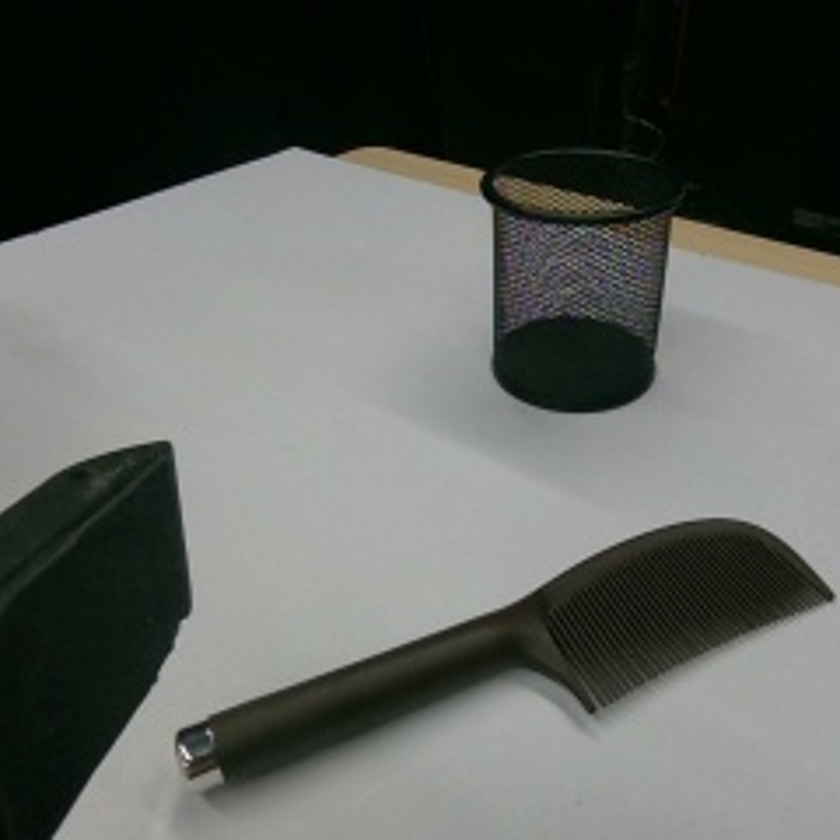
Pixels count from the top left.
> Suppose the comb stays put and the cup gets nudged toward it. Seen from the camera, does the cup slide right or left?
Right.
> To wedge a folded napkin into the gap between the comb and the cup, which side of the cup should it go against, from the camera's view: left or right?
Right.
> Zoomed in at the top of this image and scrolling down, which of the cup or the comb comes into view first?
The cup.
